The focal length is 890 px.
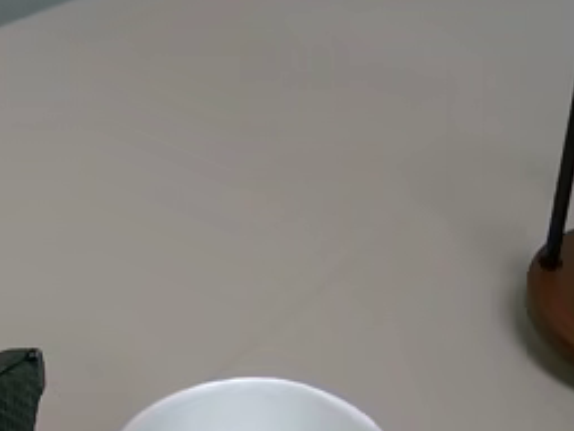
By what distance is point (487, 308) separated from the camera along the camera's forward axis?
1.303ft

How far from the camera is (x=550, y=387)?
14.01 inches

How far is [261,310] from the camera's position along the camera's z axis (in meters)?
0.399

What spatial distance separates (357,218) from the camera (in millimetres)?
461

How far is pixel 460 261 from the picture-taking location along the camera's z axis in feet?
1.406

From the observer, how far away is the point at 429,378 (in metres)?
0.361
